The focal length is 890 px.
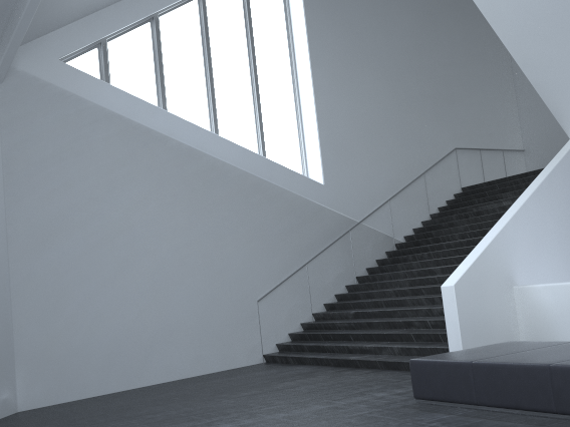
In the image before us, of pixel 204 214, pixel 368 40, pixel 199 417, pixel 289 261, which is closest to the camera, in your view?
pixel 199 417

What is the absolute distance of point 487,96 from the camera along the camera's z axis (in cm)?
2548

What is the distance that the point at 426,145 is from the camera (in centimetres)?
2332

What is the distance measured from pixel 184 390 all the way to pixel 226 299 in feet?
10.8

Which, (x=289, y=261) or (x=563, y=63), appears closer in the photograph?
(x=563, y=63)

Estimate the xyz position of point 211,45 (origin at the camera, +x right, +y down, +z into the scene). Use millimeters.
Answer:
(-1637, -3733, 19724)

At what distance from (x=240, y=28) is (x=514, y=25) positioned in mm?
7453

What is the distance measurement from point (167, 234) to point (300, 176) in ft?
12.6

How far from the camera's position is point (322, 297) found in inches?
793

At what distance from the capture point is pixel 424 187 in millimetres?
23016

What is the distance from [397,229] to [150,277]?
7262 millimetres

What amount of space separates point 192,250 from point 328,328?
3237mm

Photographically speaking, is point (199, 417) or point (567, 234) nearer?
point (199, 417)

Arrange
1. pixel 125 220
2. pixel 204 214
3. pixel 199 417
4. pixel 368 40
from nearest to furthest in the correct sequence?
pixel 199 417 → pixel 125 220 → pixel 204 214 → pixel 368 40

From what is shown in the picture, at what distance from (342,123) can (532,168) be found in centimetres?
773

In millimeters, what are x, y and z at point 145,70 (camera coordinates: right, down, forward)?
(-2885, -2960, 18497)

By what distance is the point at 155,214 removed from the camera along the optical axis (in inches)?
689

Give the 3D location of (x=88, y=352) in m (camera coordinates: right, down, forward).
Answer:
(-3.44, 2.43, 16.26)

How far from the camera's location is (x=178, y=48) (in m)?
19.1

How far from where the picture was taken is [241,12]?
2044 cm

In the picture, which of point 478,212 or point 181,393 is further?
point 478,212

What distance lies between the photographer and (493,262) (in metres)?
13.7

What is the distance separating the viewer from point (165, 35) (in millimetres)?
18942
